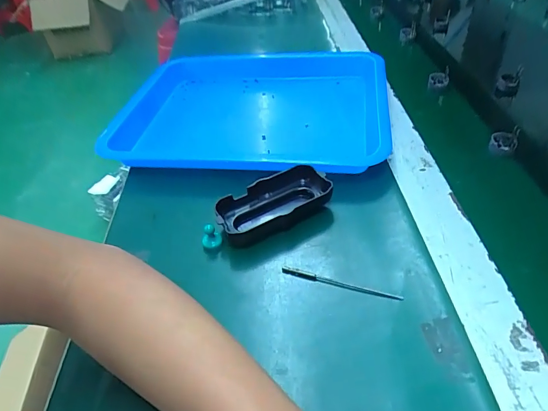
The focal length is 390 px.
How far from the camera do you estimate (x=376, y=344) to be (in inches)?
10.83

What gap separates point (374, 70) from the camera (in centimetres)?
53.6

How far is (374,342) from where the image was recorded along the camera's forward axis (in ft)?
0.905

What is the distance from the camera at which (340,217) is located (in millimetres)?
379

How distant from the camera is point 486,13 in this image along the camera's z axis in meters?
1.052

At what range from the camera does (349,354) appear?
271 mm

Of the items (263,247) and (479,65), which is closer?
(263,247)

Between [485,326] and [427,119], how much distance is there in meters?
0.386

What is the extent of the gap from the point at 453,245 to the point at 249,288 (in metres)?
0.179

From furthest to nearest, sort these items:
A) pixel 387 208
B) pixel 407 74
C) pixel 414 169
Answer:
pixel 407 74 → pixel 414 169 → pixel 387 208

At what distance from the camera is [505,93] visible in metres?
0.538

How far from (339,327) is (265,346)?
56 millimetres

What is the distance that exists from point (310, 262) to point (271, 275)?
0.115 feet

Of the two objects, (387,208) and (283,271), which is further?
(387,208)

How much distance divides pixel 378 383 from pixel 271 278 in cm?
11.6

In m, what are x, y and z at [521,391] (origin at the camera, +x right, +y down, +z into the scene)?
(0.156, 0.118, 0.246)

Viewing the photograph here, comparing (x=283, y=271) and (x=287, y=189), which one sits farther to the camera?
(x=287, y=189)

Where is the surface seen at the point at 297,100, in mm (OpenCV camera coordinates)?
(38, -168, 616)

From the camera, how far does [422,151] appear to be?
0.431 meters

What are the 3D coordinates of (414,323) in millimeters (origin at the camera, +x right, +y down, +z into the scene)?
(101, 86, 281)

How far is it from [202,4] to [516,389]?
3.210 ft

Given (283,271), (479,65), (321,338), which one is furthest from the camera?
(479,65)

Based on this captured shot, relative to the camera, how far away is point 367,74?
57.0 cm
